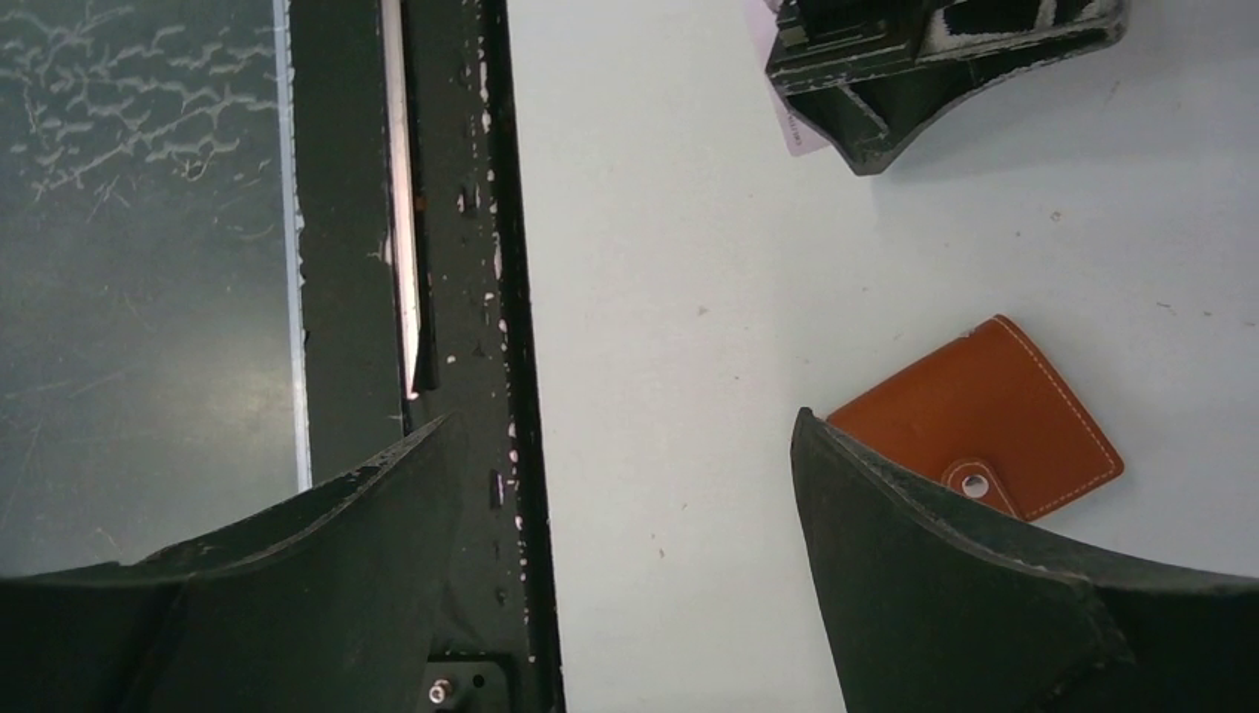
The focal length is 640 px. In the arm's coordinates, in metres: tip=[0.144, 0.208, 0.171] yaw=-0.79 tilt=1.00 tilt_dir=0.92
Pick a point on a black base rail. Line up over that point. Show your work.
Black base rail: pixel (447, 297)
Going straight down, the gripper lands at: (699, 422)
Offset right in the picture ≈ -0.133 m
Offset up in the picture ≈ 0.065 m
Picture right, in the arm's axes = (cos(yaw), sin(yaw)) = (cos(-0.79), sin(-0.79)) = (0.704, -0.710)
Picture up, in the arm's axes = (-sin(yaw), cos(yaw)) = (0.710, 0.704)
Move = offset right * picture right + offset up * picture up = -0.133 * (0.704, -0.710) + 0.065 * (0.710, 0.704) = (-0.047, 0.140) m
New position = tip + move = (0.144, 0.208) + (-0.047, 0.140) = (0.097, 0.348) m
Length of the move = sqrt((-0.047)^2 + 0.140^2) = 0.148 m
Lined up already (within 0.02 m)? 0.148 >= 0.02, so no
